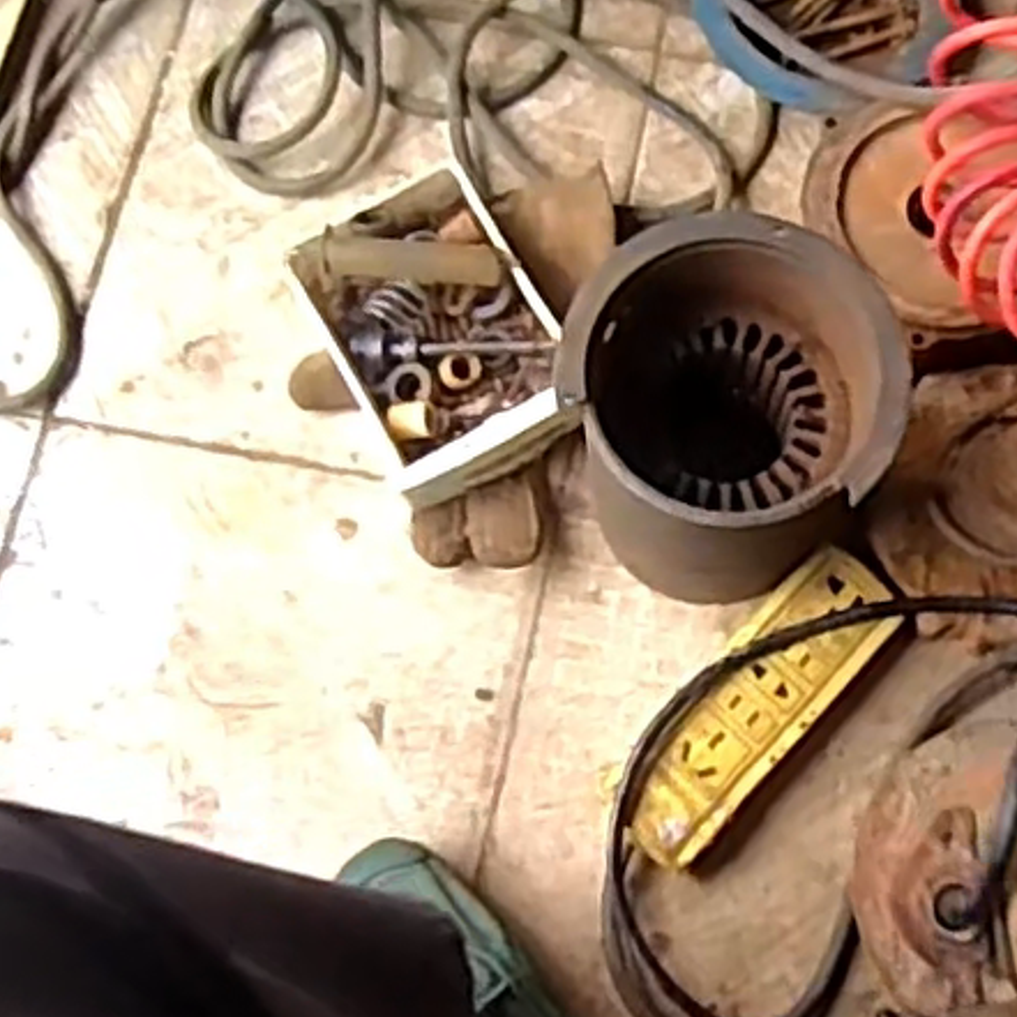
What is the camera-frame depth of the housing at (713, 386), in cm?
66.1
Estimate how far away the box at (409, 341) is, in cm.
76.5
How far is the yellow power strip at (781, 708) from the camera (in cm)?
71.2
